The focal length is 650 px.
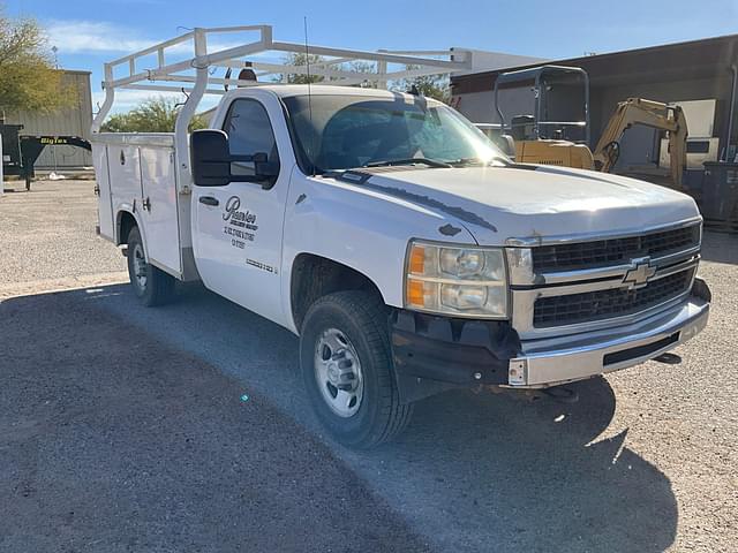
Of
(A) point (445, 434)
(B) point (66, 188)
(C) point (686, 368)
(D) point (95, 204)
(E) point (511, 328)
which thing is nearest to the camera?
(E) point (511, 328)

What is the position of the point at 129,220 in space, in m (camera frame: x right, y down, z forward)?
(-2.67, -0.62, 7.29)

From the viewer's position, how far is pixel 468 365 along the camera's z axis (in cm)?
303

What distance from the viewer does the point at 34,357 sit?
5430 millimetres

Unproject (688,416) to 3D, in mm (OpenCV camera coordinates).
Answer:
(2090, 915, 4266)

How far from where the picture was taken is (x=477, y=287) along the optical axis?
3082mm

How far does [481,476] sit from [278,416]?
55.8 inches

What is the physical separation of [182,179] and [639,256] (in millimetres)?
3748

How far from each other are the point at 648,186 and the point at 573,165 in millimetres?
7558

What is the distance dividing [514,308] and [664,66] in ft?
57.4

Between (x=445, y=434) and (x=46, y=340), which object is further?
(x=46, y=340)

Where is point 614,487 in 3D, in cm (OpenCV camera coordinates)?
(129, 111, 343)

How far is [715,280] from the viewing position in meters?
8.30

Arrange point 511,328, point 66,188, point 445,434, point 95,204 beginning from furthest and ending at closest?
point 66,188, point 95,204, point 445,434, point 511,328

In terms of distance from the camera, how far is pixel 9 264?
31.0 feet

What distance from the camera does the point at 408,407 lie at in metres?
3.57

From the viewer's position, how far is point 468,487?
345 centimetres

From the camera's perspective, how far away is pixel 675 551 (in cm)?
292

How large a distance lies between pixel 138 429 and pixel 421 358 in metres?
2.03

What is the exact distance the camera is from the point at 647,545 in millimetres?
2961

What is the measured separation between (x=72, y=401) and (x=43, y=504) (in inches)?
53.2

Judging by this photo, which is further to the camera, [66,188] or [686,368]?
[66,188]

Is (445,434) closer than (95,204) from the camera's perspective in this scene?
Yes
